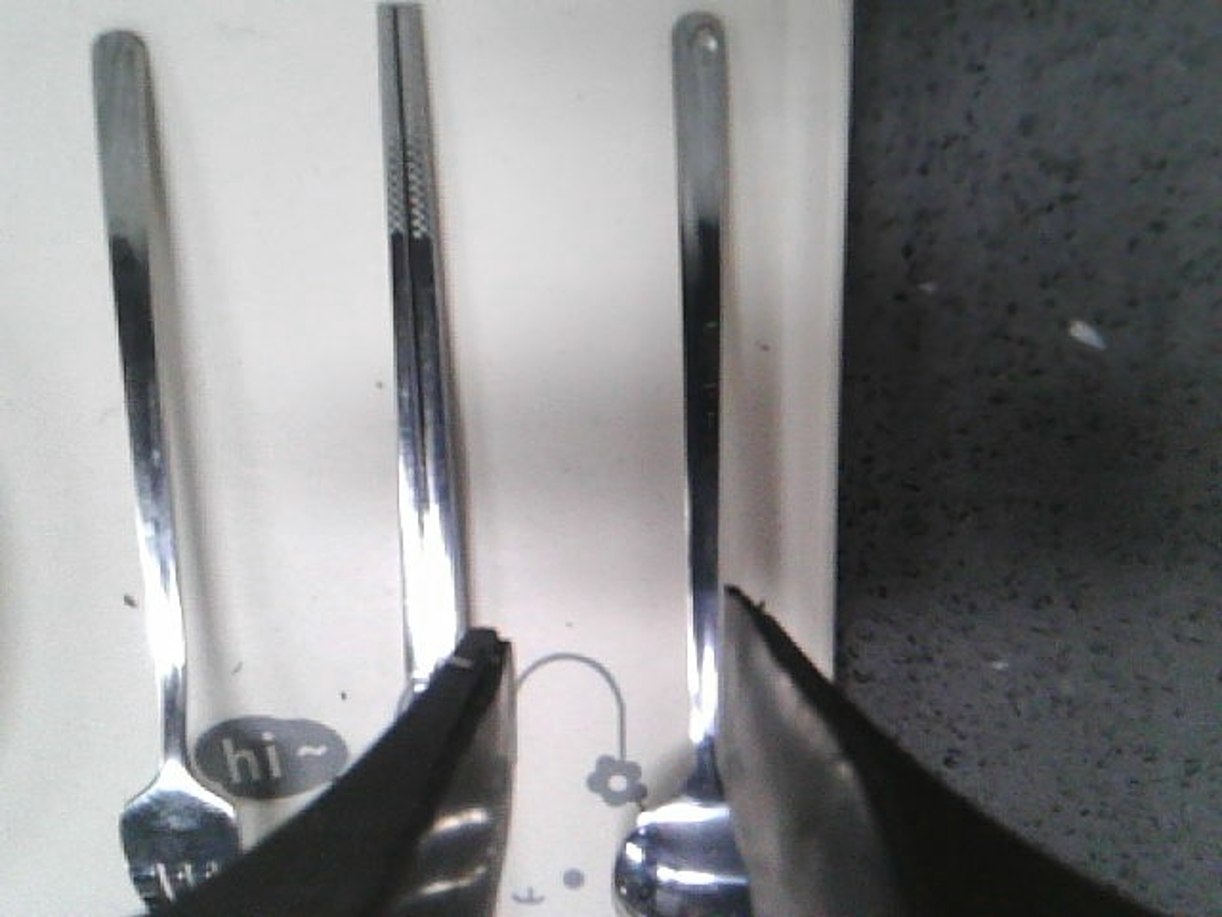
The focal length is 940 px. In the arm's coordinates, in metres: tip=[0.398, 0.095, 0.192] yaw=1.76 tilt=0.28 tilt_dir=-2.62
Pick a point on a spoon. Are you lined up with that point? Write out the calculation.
Spoon: at (680, 868)
Spot straight below the gripper: (659, 564)
Offset right in the picture ≈ 0.003 m
Offset up in the picture ≈ -0.065 m
Picture right, in the arm's axes = (cos(yaw), sin(yaw)) = (cos(1.76), sin(1.76)) = (-0.188, 0.982)
Picture up, in the arm's axes = (-sin(yaw), cos(yaw)) = (-0.982, -0.188)
Move = offset right · picture right + offset up · picture up = 0.003 · (-0.188, 0.982) + (-0.065) · (-0.982, -0.188) = (0.063, 0.015) m
New position = tip + move = (0.398, 0.095) + (0.063, 0.015) = (0.461, 0.110) m
Distance to move = √(0.063² + 0.015²) = 0.065 m
Lined up (within 0.02 m)? 0.065 ≥ 0.02, so no
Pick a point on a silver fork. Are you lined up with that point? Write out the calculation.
Silver fork: at (176, 830)
Spot straight below the gripper: (659, 564)
Offset right in the picture ≈ -0.094 m
Offset up in the picture ≈ -0.047 m
Picture right, in the arm's axes = (cos(yaw), sin(yaw)) = (cos(1.76), sin(1.76)) = (-0.188, 0.982)
Picture up, in the arm's axes = (-sin(yaw), cos(yaw)) = (-0.982, -0.188)
Move = offset right · picture right + offset up · picture up = -0.094 · (-0.188, 0.982) + (-0.047) · (-0.982, -0.188) = (0.064, -0.083) m
New position = tip + move = (0.398, 0.095) + (0.064, -0.083) = (0.462, 0.012) m
Distance to move = √(0.064² + (-0.083)²) = 0.105 m
Lined up (within 0.02 m)? 0.105 ≥ 0.02, so no
